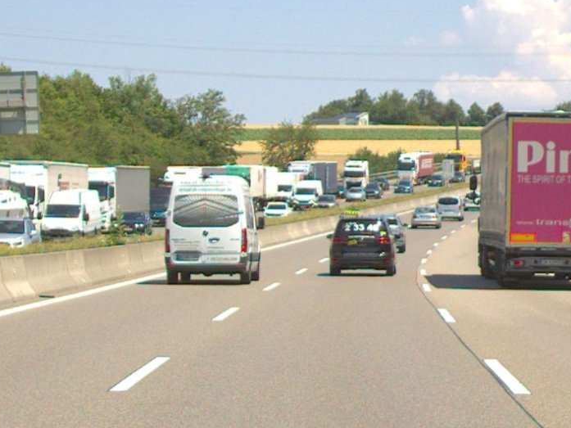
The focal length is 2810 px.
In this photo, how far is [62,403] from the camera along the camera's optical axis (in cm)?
2256

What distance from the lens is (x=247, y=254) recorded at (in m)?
63.8

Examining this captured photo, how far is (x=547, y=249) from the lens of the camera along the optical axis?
205 ft

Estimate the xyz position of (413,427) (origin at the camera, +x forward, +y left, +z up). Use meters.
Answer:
(20.03, -0.92, -1.52)

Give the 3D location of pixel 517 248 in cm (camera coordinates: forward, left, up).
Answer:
(7239, -600, -87)

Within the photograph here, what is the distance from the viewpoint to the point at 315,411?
21834 mm

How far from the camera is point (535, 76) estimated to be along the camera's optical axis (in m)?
62.0

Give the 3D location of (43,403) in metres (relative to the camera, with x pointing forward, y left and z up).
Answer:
(22.51, 1.94, -1.51)

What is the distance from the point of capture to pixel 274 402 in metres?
22.9

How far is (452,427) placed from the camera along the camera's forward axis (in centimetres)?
2006

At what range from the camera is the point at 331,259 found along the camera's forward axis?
74.9 meters

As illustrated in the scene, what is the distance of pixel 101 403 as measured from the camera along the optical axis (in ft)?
74.2
